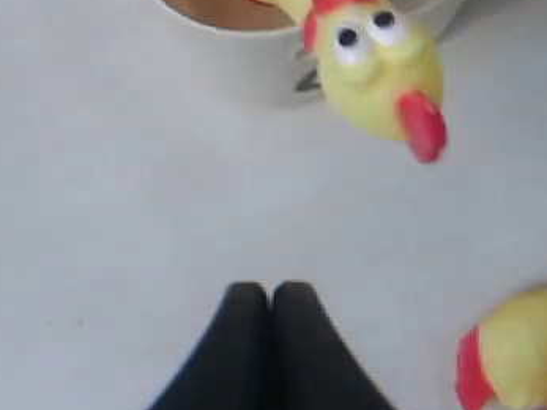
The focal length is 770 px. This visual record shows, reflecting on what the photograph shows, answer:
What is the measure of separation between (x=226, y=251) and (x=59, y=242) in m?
0.094

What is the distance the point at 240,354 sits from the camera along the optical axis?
0.310 feet

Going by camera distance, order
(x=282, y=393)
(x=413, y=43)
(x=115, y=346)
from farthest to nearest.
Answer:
(x=115, y=346) > (x=413, y=43) > (x=282, y=393)

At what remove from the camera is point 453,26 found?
44.5 centimetres

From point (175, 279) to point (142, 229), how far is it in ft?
0.111

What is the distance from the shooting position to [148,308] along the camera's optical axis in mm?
427

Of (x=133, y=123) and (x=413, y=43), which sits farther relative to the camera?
(x=133, y=123)

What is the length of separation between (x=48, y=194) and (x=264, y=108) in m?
0.132

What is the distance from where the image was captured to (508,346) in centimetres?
38.1

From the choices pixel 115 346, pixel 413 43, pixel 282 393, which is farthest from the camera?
pixel 115 346

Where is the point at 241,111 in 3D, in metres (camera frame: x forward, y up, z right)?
(0.443, 0.054, -0.018)

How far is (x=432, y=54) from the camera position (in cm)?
21.2

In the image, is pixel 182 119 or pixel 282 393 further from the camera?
pixel 182 119

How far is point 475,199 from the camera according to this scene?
427 mm

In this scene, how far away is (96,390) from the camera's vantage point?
0.421 metres

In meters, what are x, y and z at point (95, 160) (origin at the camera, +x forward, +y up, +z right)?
(0.443, 0.026, -0.102)

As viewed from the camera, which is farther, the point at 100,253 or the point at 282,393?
the point at 100,253

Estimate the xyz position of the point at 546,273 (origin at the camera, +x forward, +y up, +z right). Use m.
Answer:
(0.419, -0.035, 0.144)

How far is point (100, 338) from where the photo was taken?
1.396ft

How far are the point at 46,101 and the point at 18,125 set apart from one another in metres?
0.021

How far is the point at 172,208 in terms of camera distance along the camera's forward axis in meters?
0.435

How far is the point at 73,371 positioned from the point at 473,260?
221 mm
